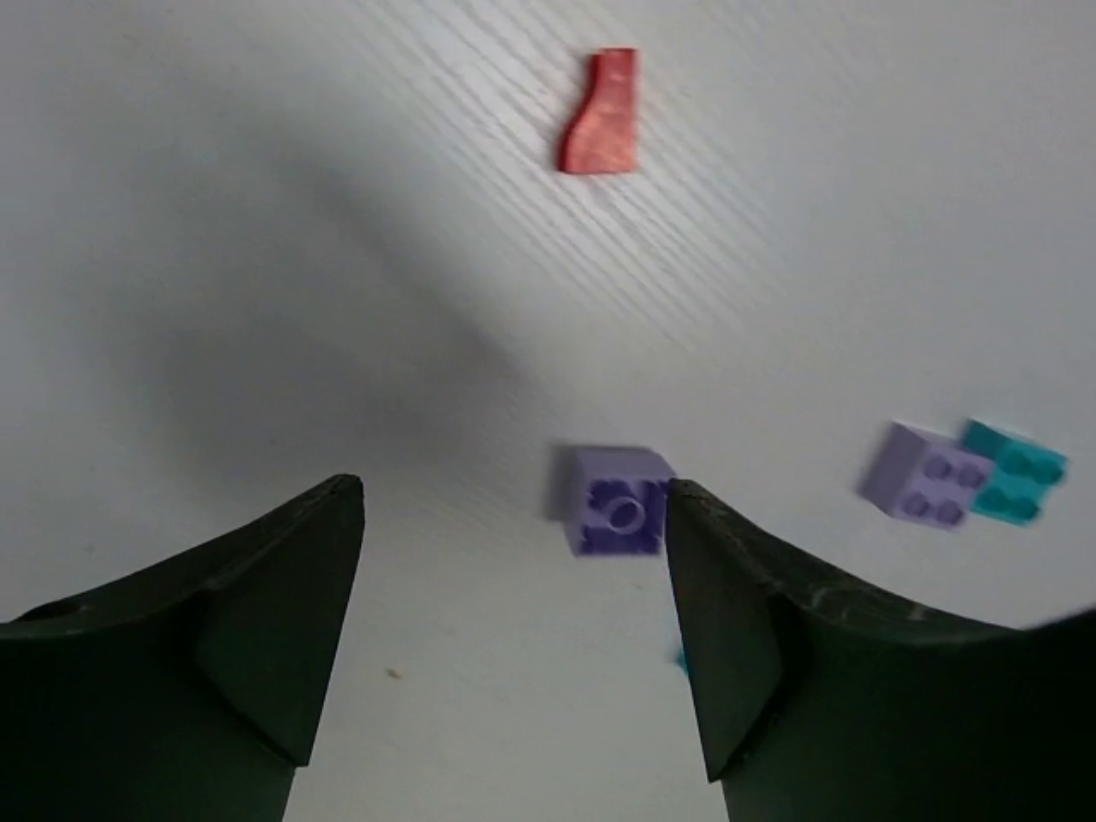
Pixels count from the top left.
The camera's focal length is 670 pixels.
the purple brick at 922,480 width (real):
3.8 cm
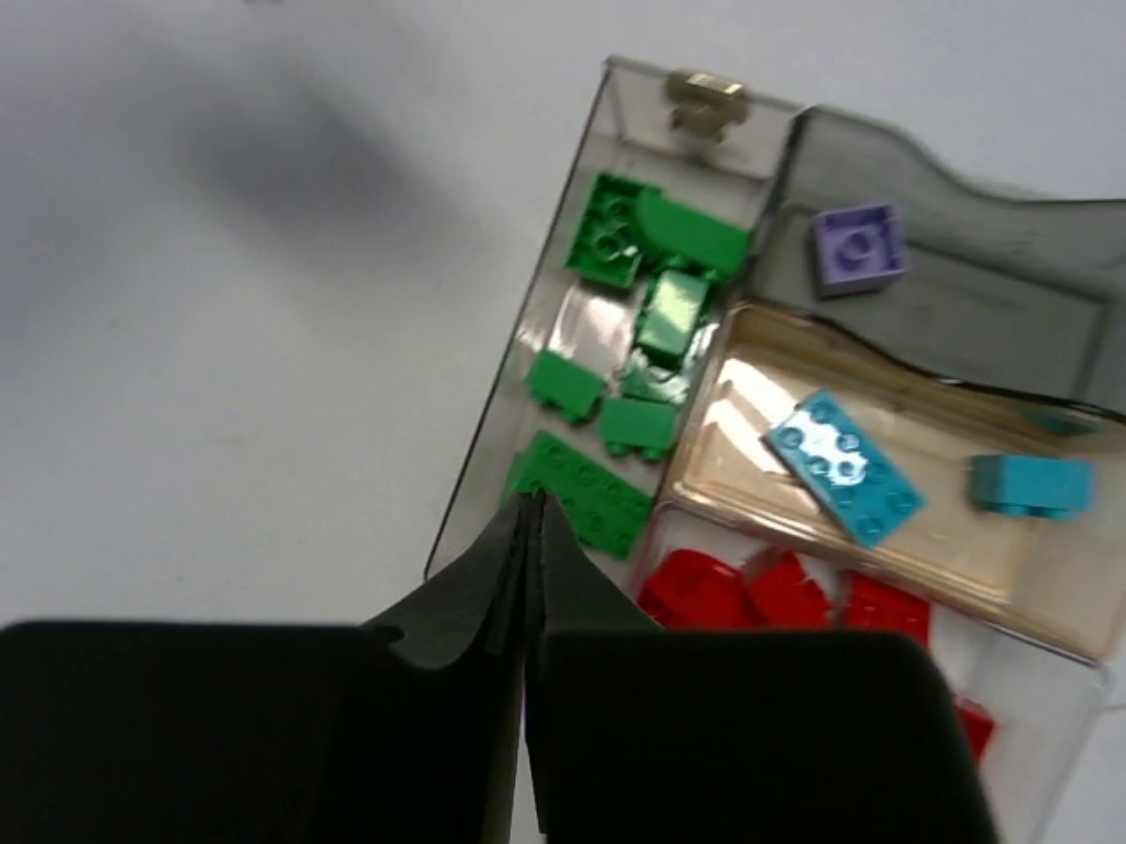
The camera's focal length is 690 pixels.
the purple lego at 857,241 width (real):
3.6 cm
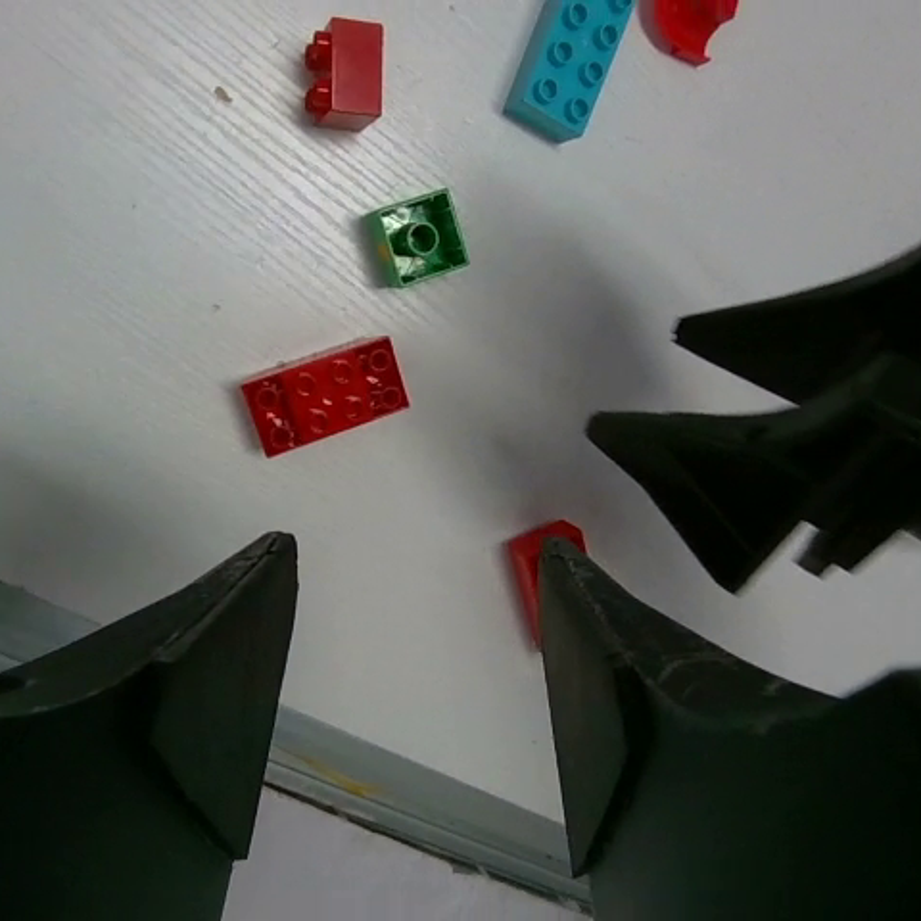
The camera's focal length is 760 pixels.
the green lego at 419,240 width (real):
3.6 cm
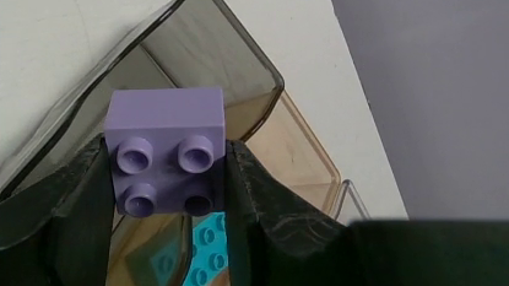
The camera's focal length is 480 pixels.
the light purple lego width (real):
3.1 cm
